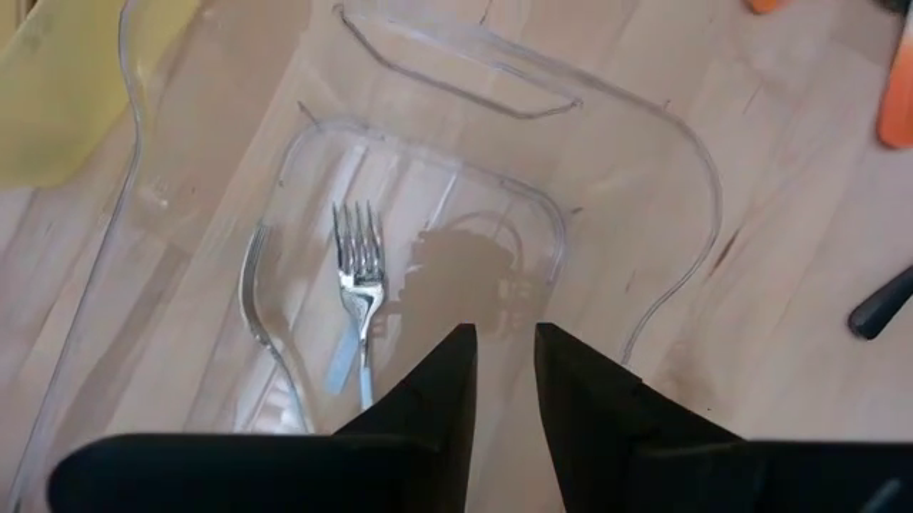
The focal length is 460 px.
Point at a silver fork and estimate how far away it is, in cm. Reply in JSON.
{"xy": [357, 232], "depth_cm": 22.6}
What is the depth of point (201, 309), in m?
0.224
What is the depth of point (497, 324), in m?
0.231
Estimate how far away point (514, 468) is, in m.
0.233
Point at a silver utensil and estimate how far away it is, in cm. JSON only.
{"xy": [258, 240], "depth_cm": 22.4}
